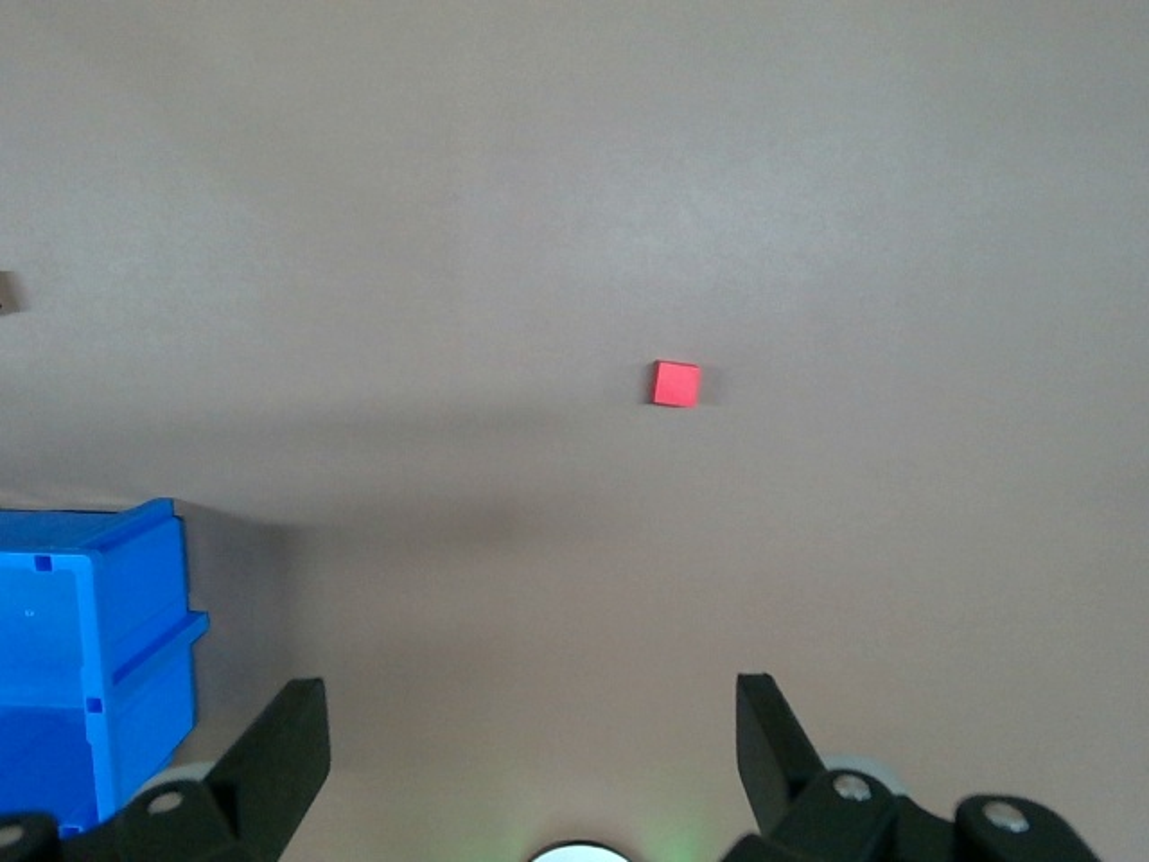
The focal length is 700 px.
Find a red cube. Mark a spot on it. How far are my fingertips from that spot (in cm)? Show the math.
Where the fingertips would meet: at (533, 686), depth: about 16.4 cm
Red cube: at (675, 378), depth: about 60.2 cm
Forward = object depth - fingertip depth = 60.2 - 16.4 = 43.8 cm
Right of the fingertips: about 9.5 cm
Down from the fingertips: about -10.8 cm
Straight-line distance = sqrt(forward^2 + right^2 + down^2) = sqrt(43.8^2 + 9.5^2 + (-10.8)^2) = 46.1 cm
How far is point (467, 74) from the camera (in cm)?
58.7
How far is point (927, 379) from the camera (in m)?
0.622
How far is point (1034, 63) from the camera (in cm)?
57.0
